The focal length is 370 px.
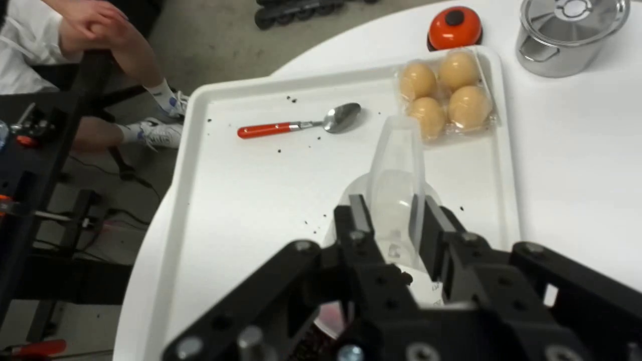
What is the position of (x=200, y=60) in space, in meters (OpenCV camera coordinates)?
(-0.585, -0.585, 1.790)

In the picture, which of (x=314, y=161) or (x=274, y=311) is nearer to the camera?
(x=274, y=311)

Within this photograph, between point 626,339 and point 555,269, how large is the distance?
2.3 centimetres

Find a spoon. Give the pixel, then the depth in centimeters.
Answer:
(281, 128), 52.6 centimeters

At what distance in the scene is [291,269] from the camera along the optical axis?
4.25 inches

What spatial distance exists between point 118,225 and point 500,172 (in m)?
1.551

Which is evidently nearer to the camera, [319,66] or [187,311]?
[187,311]

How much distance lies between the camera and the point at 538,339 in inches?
2.98

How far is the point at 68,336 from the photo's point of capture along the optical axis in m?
1.426

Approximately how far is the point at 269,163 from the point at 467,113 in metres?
0.266

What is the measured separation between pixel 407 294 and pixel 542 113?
422 millimetres

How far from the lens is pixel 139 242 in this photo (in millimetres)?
1480

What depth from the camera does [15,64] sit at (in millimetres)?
1101

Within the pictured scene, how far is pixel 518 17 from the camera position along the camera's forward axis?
0.473 metres

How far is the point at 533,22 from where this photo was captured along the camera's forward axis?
0.413m

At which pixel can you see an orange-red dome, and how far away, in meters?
(462, 37), 0.475 meters

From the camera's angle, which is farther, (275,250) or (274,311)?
(275,250)

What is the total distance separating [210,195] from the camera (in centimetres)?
53.5

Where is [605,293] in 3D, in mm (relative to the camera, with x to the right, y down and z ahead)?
(78, 31, 100)
